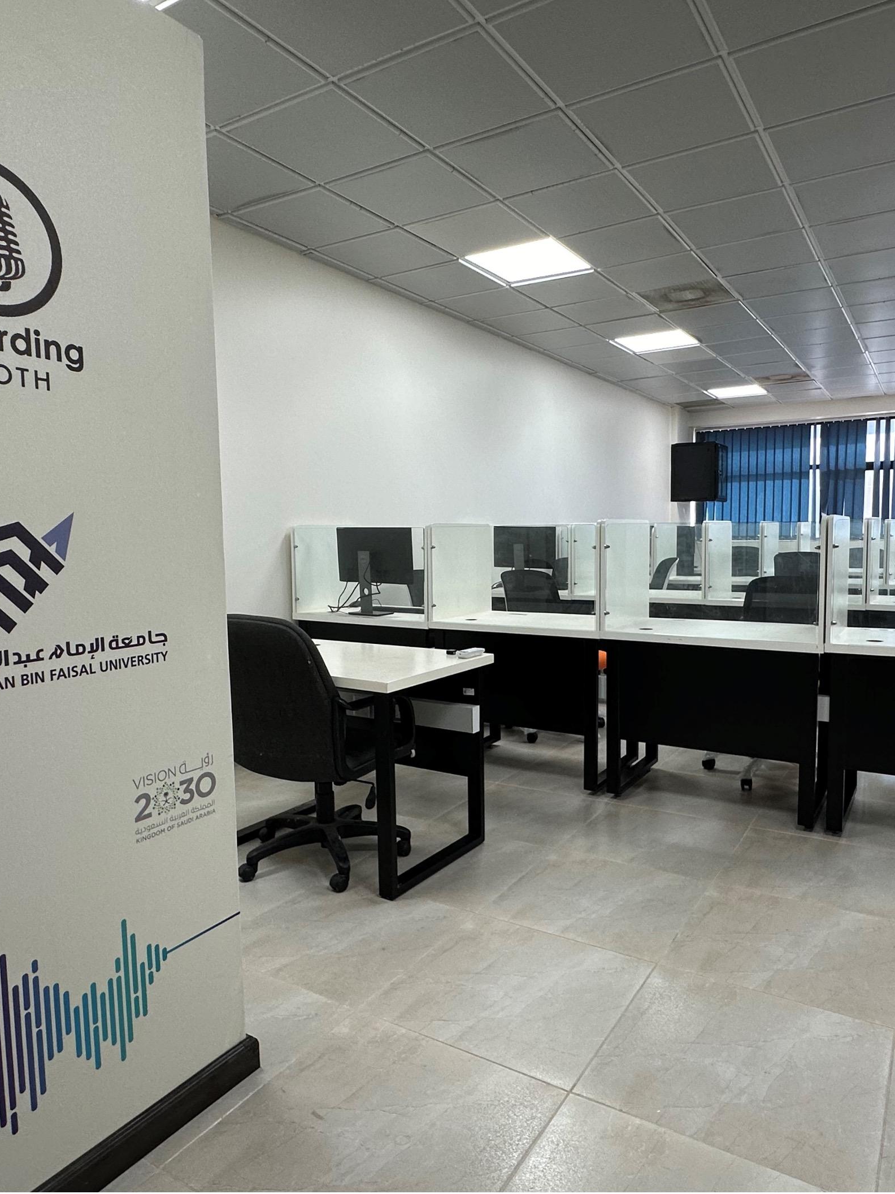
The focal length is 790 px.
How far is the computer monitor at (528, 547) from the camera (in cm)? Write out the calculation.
Opposite edges: (493, 547), (556, 547)
Physical span ≈ 38.2 cm
Apparent span = 556 − 493 = 63 px
Distance = focal length × physical span / apparent span = 790 × 38.2 / 63 = 479.0 cm
